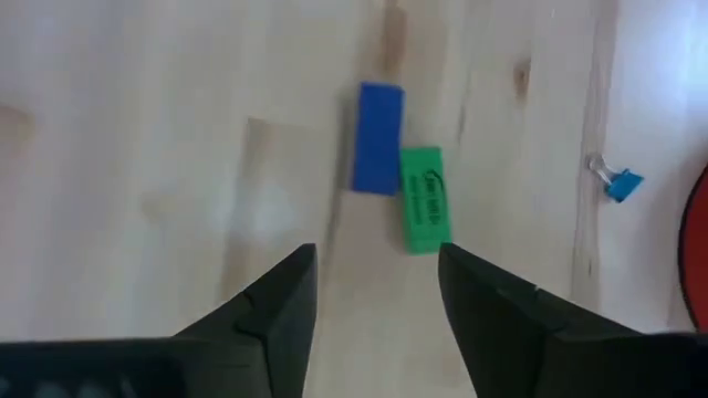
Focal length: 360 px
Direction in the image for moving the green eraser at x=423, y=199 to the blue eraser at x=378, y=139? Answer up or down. up
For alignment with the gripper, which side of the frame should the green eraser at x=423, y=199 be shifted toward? left
